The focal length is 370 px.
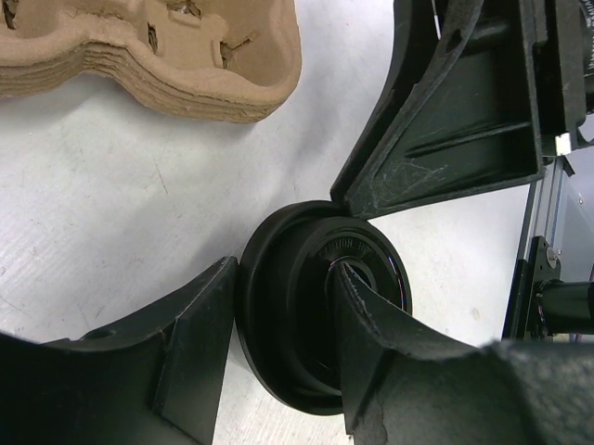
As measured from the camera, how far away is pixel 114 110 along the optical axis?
19.5 centimetres

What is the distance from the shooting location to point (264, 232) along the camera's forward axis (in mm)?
143

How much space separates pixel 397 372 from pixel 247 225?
0.615ft

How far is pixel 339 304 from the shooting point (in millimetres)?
119

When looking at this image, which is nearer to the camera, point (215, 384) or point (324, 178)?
point (215, 384)

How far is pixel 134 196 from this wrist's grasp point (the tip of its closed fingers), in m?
0.099

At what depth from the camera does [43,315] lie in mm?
164

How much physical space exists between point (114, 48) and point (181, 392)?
139 mm

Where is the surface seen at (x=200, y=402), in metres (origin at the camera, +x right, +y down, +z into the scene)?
(-0.025, 0.048, 0.098)

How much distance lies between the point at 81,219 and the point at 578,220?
27.77 inches

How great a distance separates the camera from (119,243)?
0.187m

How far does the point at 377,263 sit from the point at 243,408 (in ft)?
0.409

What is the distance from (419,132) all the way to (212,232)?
0.425ft

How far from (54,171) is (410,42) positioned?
17.8 centimetres

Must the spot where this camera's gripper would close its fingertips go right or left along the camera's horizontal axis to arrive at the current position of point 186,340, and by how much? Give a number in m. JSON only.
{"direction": "left", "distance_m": 0.020}

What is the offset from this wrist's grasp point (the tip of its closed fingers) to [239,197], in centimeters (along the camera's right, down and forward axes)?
(-3.0, -3.6, 8.3)

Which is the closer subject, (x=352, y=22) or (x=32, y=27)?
(x=32, y=27)

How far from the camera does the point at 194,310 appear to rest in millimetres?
92

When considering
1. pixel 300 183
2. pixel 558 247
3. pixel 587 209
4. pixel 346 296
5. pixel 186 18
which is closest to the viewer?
pixel 346 296

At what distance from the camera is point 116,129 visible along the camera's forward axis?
0.194 metres

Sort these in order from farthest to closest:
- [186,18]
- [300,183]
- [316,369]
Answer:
[300,183]
[186,18]
[316,369]

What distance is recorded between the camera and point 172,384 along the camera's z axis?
7.5cm

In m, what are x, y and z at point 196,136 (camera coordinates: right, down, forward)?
(-0.060, -0.054, 0.220)

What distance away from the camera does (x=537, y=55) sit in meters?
0.139

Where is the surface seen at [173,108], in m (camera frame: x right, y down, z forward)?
(-0.058, -0.056, 0.172)

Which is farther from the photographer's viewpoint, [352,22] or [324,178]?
[352,22]

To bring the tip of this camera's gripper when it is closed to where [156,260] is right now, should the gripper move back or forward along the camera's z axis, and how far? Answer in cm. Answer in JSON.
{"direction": "forward", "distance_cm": 4.7}
